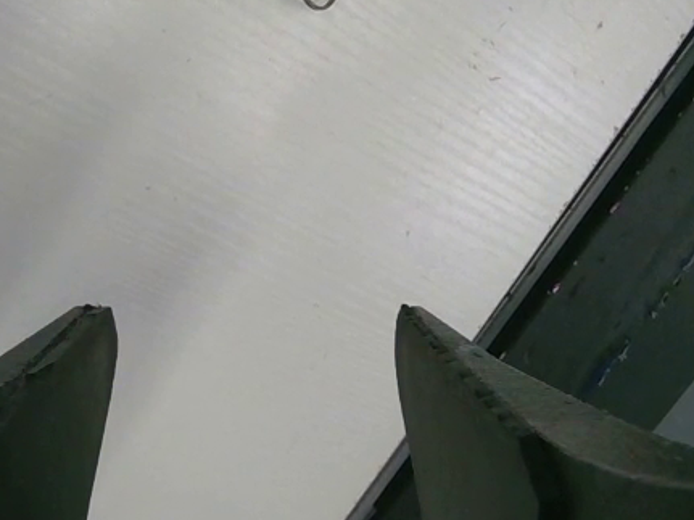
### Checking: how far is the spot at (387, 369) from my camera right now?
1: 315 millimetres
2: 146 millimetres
1

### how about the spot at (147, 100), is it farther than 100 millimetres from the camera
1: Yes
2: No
1

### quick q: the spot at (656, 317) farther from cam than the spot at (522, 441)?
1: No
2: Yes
2

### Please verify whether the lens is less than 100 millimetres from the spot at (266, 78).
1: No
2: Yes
1

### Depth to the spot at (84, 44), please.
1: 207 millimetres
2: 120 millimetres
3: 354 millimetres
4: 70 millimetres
1

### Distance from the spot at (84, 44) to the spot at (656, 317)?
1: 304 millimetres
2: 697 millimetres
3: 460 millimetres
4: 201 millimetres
1

